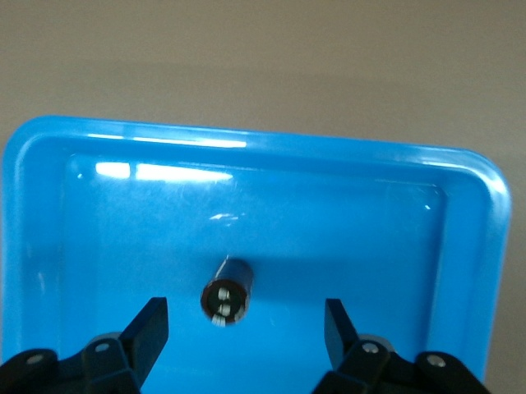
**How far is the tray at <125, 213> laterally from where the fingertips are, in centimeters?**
left: 9.5 centimeters

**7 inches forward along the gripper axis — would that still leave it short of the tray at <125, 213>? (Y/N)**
N

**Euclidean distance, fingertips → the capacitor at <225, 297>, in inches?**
1.1 inches

